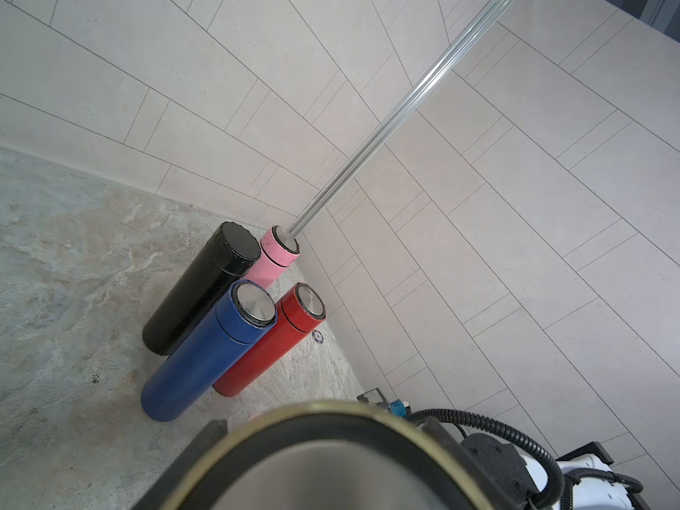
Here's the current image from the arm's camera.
which one closer to camera, the spot at pixel x=298, y=311 or the spot at pixel x=29, y=156? Reply in plain English.
The spot at pixel x=298, y=311 sits closer.
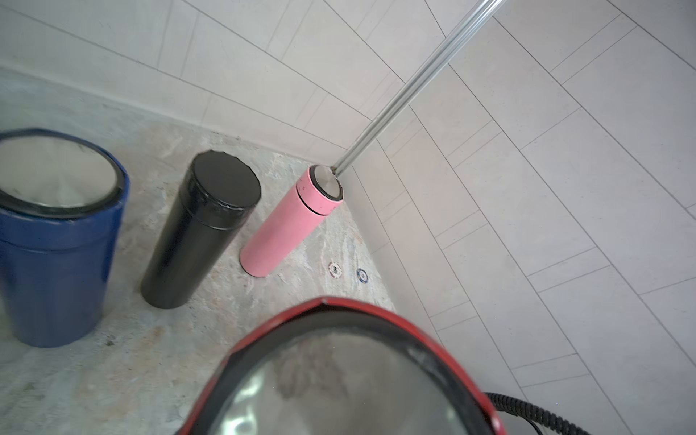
which one closer to camera, the spot at pixel x=542, y=193 or the spot at pixel x=115, y=317? Reply in plain English.
The spot at pixel x=115, y=317 sits closer.
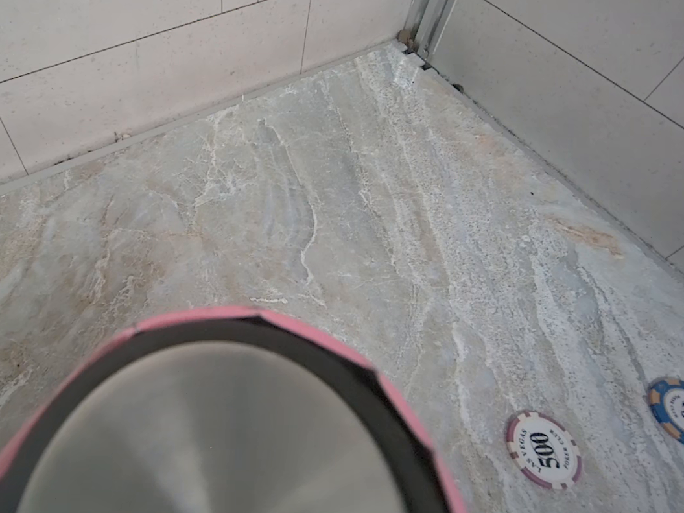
which one closer to camera, the spot at pixel x=159, y=255 or the spot at pixel x=463, y=185? Reply in plain English.
The spot at pixel x=159, y=255 sits closer.
